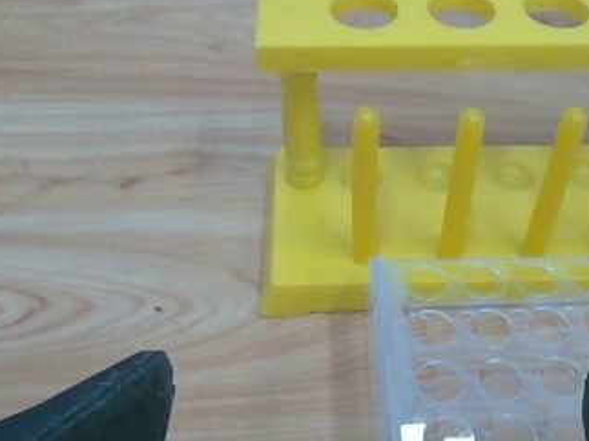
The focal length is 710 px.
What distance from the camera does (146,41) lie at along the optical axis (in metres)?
0.387

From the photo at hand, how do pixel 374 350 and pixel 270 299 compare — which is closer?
pixel 374 350

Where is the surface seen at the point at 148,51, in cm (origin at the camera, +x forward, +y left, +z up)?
(37.9, 7.2, 8.4)

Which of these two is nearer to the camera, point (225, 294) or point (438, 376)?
point (438, 376)

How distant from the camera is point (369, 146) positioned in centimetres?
22.1

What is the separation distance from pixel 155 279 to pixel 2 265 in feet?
0.200

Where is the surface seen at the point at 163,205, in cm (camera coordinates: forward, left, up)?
(30.9, 5.4, 0.6)

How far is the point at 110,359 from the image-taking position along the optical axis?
0.850 feet

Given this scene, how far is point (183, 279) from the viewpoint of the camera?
28.2cm

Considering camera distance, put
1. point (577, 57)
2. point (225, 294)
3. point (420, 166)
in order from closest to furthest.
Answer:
1. point (577, 57)
2. point (225, 294)
3. point (420, 166)

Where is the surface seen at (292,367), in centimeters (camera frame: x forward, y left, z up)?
(25.2, 0.0, -5.2)

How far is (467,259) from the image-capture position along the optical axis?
256mm

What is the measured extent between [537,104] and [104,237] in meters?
0.208

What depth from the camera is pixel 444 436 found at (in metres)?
0.225

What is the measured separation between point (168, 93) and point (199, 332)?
140 mm

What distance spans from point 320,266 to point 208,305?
0.148ft

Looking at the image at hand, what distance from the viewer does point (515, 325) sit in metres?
0.254

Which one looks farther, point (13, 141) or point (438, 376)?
point (13, 141)

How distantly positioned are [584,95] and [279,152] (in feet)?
0.518

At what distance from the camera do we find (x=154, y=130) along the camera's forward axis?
1.117 ft

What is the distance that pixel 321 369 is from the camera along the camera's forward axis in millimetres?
251

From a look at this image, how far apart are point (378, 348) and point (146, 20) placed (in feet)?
0.831

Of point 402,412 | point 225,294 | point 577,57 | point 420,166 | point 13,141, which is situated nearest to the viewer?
point 402,412
